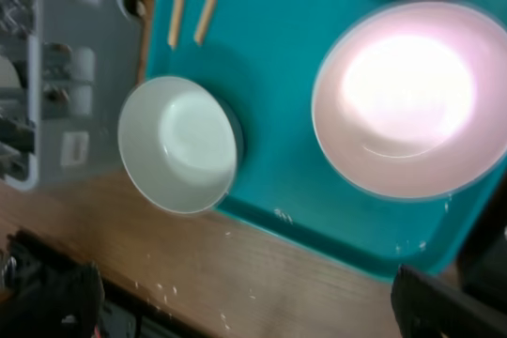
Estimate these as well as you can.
(1) How far is it, along the gripper's heading, from the fingertips to the smaller dish near [179, 130]?
Solution: 224 mm.
(2) Side offset from my fingertips to the smaller dish near [179, 130]?
Solution: Left 68 mm.
